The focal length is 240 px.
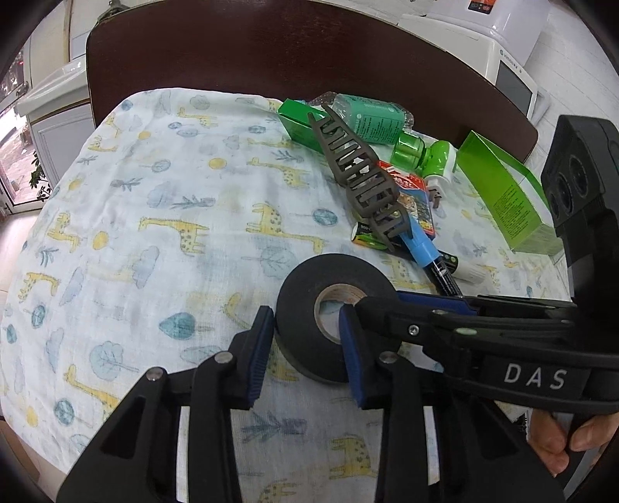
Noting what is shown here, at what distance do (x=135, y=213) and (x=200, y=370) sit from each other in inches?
5.53

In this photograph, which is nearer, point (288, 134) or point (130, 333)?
point (130, 333)

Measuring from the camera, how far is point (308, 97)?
0.257 metres

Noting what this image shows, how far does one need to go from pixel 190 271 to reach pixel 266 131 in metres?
0.184

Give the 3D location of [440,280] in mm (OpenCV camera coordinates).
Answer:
(90, 19, 146)

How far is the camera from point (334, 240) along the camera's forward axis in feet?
0.559

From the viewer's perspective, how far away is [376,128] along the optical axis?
0.786ft

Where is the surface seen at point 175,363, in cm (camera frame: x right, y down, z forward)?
(-7.1, 5.8, 10.0)

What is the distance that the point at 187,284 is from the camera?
126 millimetres

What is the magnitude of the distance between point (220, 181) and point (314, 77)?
0.608ft

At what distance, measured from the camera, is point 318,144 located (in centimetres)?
21.5

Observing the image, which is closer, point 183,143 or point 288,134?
point 183,143

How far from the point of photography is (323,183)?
0.205 meters

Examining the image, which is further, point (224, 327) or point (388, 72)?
point (388, 72)

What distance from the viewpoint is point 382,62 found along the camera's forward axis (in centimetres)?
21.9

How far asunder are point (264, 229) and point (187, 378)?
0.113 metres

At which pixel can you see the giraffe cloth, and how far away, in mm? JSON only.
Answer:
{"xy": [155, 232], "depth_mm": 139}

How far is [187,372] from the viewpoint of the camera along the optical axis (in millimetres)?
71
